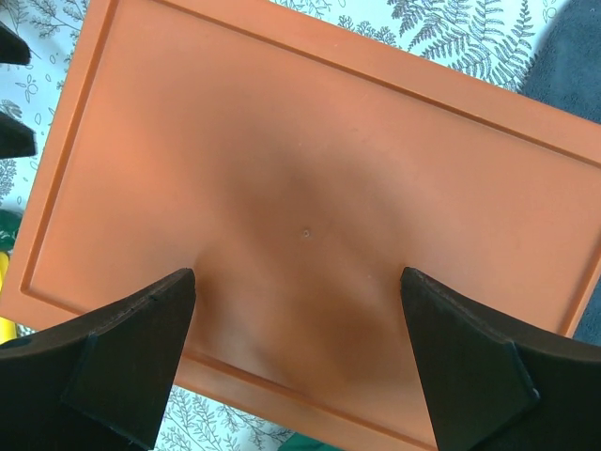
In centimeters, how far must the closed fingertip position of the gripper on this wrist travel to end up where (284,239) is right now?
1.6

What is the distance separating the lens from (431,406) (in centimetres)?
11.5

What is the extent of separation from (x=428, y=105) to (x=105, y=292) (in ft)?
0.500

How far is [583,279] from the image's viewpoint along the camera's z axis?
0.490 feet

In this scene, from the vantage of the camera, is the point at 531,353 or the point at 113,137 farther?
the point at 113,137

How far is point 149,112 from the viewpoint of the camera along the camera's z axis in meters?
0.148

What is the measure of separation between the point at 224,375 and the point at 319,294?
2.07 inches

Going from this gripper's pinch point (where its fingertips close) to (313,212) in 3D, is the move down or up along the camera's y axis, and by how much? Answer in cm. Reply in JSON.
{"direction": "up", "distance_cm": 2.6}

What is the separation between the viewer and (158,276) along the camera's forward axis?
15.2cm

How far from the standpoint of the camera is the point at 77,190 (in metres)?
0.151

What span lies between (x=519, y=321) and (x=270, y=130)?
107mm

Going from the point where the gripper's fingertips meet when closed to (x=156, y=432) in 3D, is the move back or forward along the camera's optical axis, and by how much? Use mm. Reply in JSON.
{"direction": "back", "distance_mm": 39}

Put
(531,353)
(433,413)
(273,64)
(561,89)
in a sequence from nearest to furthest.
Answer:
(531,353) < (433,413) < (273,64) < (561,89)

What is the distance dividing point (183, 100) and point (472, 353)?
5.28 inches

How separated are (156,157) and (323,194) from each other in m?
0.069

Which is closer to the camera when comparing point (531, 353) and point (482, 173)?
point (531, 353)

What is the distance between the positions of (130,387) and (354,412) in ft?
0.321

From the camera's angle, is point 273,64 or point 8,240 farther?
point 8,240

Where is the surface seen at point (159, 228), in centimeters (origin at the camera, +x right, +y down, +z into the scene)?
(-5.8, 0.0, 15.1)

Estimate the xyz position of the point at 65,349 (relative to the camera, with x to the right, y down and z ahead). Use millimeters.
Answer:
(-44, 23, 69)

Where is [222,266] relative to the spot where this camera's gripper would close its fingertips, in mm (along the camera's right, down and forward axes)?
(-31, -4, 2)

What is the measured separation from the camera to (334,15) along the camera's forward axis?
283 mm

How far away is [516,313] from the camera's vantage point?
0.150 metres

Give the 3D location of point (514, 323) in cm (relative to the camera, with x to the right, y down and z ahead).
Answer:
(5.2, 2.3, 8.9)

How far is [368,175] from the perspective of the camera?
14.8 centimetres

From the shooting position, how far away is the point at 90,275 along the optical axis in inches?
6.01

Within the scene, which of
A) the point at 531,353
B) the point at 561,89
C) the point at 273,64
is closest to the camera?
the point at 531,353
